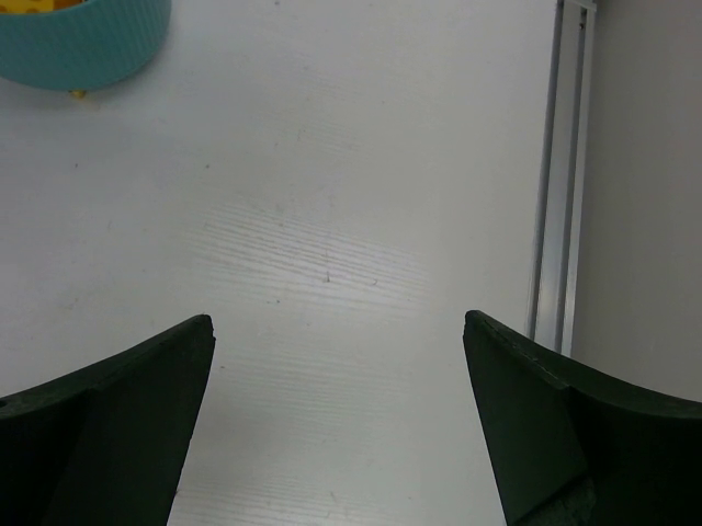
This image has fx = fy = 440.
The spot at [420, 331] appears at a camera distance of three hundred fifty millimetres.
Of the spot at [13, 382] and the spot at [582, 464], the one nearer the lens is the spot at [582, 464].
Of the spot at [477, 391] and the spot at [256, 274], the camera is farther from the spot at [256, 274].
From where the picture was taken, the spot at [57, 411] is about seventy-one millimetres away.
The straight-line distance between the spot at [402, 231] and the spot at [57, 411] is three hundred four millimetres.
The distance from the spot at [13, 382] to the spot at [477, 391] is two hundred ninety-one millimetres.
